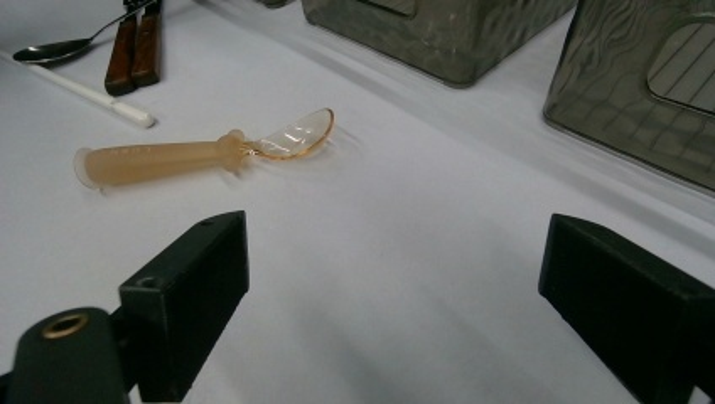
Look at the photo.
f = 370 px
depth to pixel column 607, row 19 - 13.9 centimeters
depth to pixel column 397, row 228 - 15.5 centimeters
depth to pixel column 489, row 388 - 11.4 centimeters
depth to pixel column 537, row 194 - 15.7 centimeters
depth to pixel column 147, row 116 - 21.7 centimeters
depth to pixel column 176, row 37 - 28.7 centimeters
